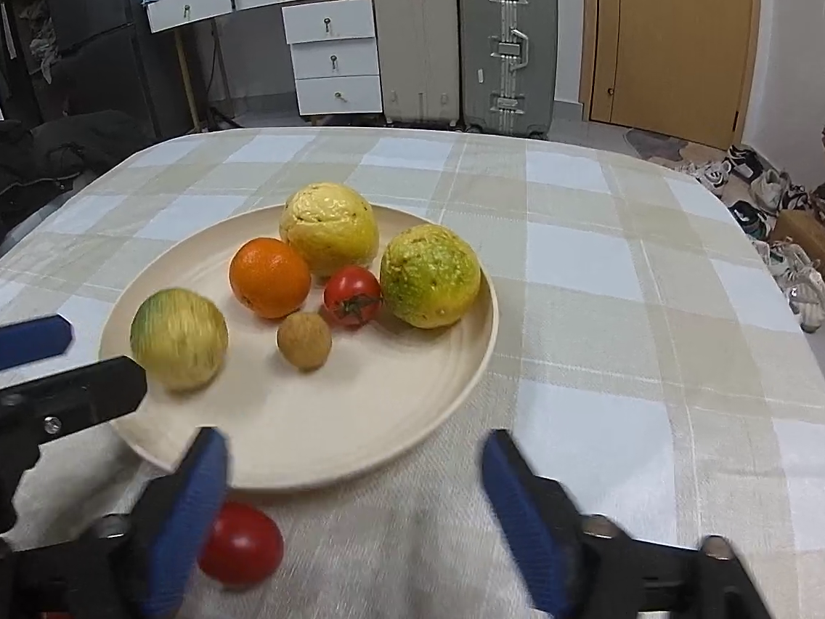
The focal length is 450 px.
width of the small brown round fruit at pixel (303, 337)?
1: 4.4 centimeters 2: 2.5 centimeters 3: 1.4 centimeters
2
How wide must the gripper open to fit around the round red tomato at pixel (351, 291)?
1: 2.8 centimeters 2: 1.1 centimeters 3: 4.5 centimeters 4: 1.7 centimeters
1
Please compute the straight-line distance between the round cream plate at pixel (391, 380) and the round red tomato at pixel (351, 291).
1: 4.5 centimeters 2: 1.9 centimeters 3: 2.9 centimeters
1
